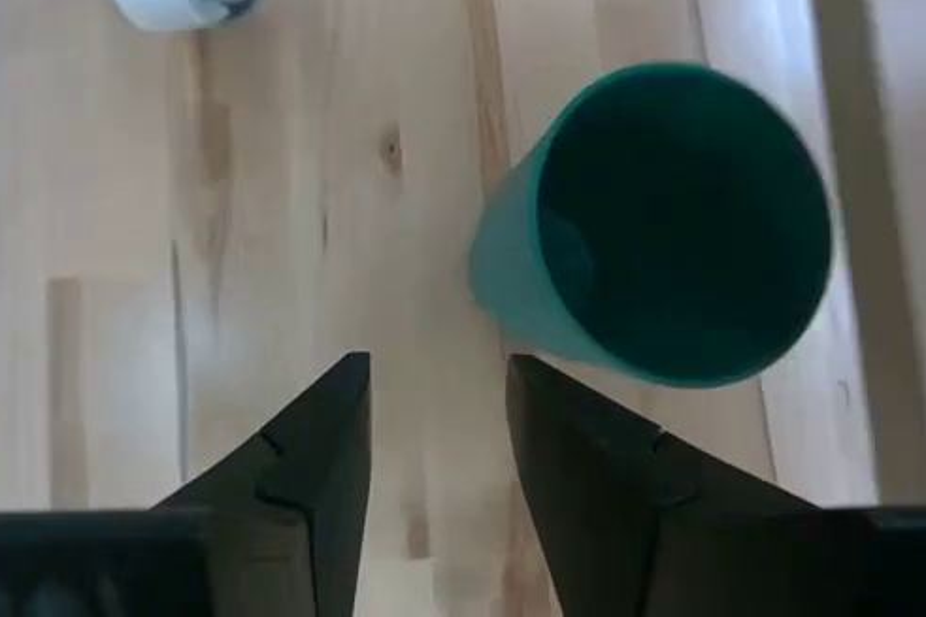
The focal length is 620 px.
Q1. Move the jaws to point at the dark green cup at (655,221): how far each way? Round it.
A1. 8 centimetres right, 0 centimetres up

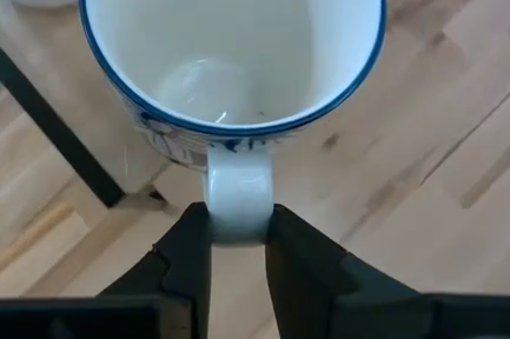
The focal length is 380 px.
Q2. Move the jaws to point at the patterned mug at (227,32): how far each way? Round it.
A2. 0 centimetres left, 5 centimetres up

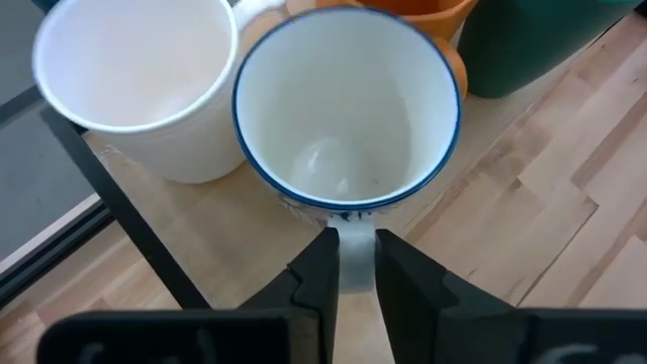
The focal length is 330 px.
Q3. Move the jaws to point at the blue-rimmed patterned mug: how far each way? Round it.
A3. 0 centimetres left, 3 centimetres up

